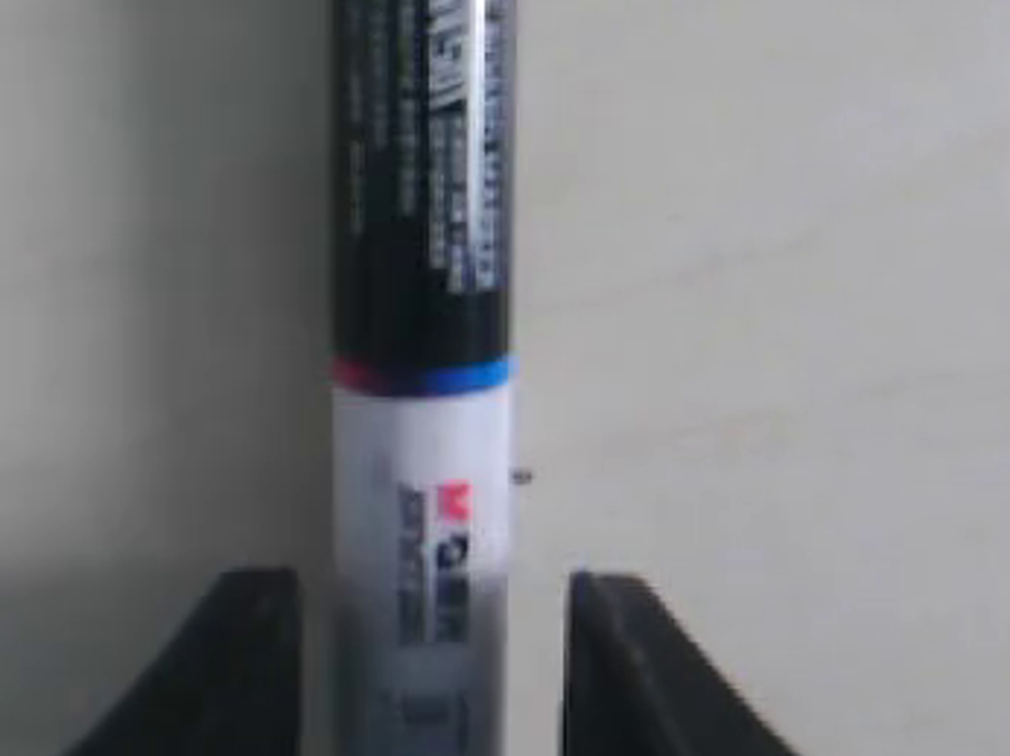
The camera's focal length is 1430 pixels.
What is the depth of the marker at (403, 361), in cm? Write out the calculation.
Physical span: about 1.5 cm
Edges: (334, 361), (512, 361)
Span in pixels = 512 - 334 = 178 px
Depth = focal length * physical span / span in pixels = 1430 * 1.5 / 178 = 12.1 cm
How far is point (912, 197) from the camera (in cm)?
13.3
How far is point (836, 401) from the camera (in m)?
0.14
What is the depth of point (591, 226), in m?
0.13
